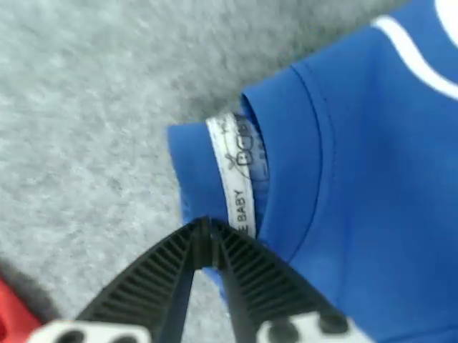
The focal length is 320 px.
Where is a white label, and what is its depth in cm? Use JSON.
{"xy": [232, 172], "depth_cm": 12.8}
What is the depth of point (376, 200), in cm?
12.8
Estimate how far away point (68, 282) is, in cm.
16.1
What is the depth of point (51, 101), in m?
0.152
